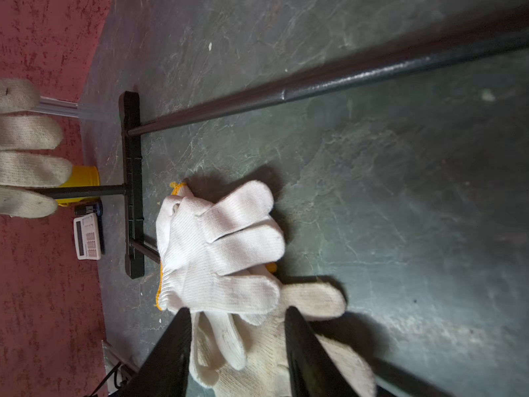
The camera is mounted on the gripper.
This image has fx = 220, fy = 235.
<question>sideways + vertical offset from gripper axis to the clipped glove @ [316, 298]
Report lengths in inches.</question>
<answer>Go 2.4 inches right and 2.2 inches down.</answer>
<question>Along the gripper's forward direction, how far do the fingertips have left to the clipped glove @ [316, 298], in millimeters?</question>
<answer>57 millimeters more.</answer>
